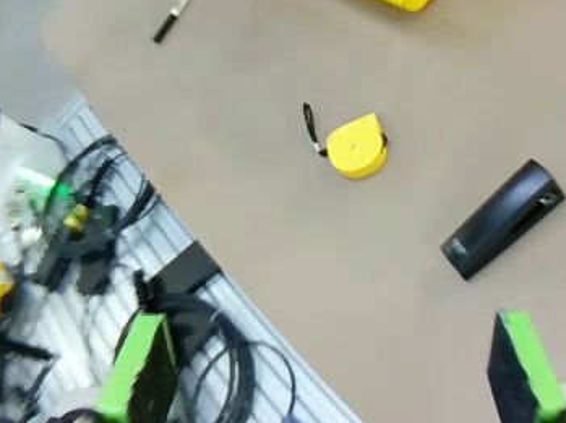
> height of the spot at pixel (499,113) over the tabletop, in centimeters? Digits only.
0.0
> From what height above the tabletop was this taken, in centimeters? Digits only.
50.8
